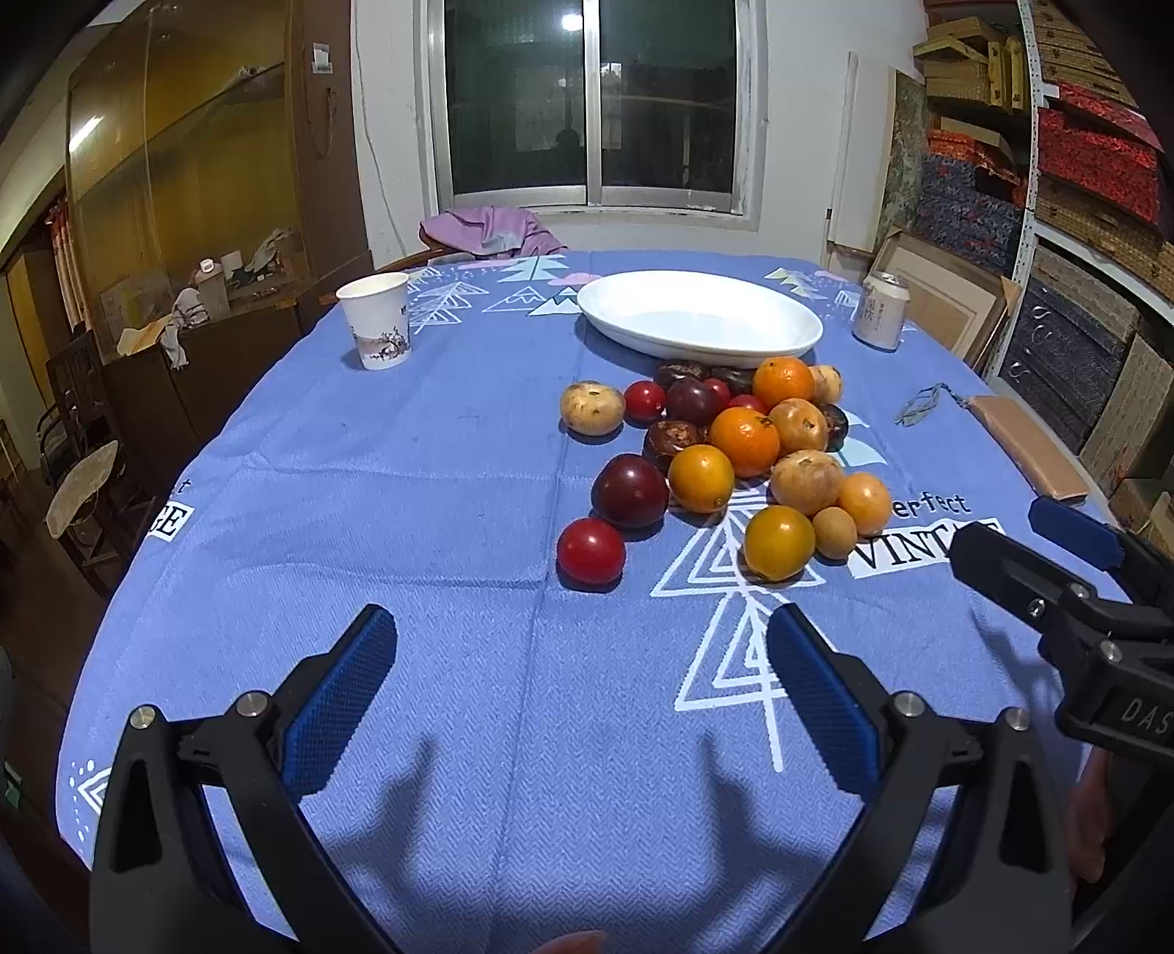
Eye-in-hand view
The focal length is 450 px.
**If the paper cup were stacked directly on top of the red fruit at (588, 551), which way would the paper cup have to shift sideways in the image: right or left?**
Right.

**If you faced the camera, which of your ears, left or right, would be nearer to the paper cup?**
Right.

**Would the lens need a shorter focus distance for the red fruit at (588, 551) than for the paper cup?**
Yes.

